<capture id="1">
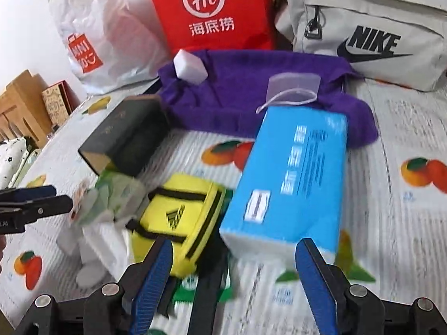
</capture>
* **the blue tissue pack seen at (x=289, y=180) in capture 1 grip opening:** 0.084 meters
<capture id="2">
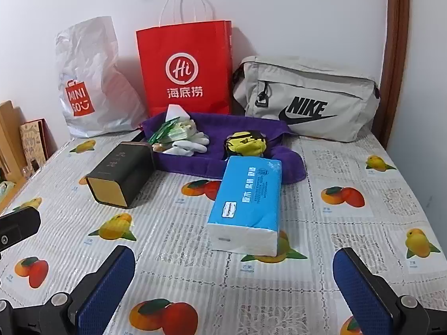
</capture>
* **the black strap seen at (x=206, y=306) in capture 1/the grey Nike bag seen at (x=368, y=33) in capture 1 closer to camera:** the black strap
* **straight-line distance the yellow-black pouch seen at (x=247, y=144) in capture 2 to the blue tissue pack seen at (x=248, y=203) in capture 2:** 0.163 meters
